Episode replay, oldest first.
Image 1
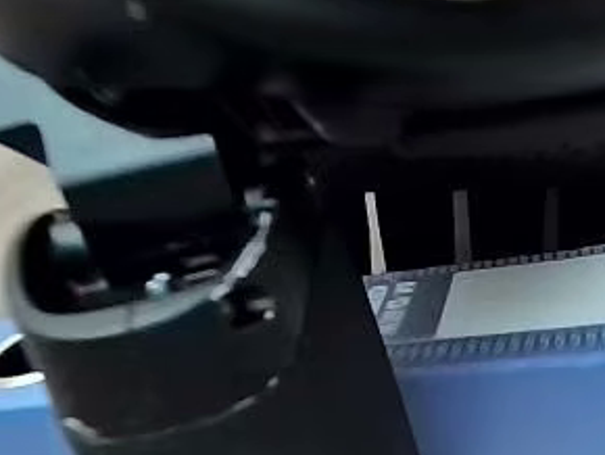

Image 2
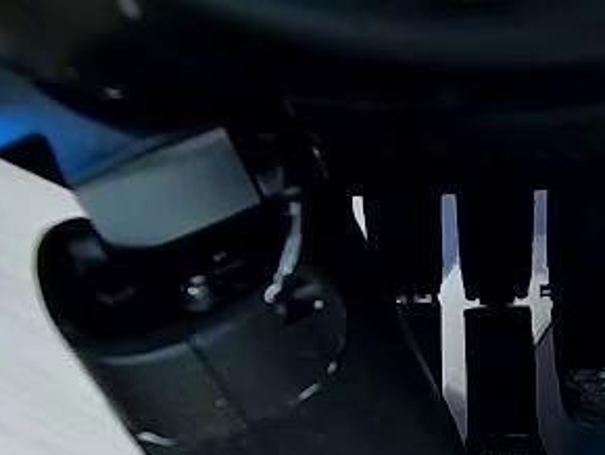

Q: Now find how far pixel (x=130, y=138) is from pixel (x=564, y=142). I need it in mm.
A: 41 mm
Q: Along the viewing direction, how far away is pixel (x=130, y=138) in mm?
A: 62 mm
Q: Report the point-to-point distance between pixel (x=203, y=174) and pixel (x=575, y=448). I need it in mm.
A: 92 mm
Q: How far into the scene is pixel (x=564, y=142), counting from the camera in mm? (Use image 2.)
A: 64 mm
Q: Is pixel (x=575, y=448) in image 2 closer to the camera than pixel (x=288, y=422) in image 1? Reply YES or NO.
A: NO
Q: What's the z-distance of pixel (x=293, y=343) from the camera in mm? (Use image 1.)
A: 63 mm
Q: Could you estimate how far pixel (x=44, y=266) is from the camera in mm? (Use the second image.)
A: 67 mm
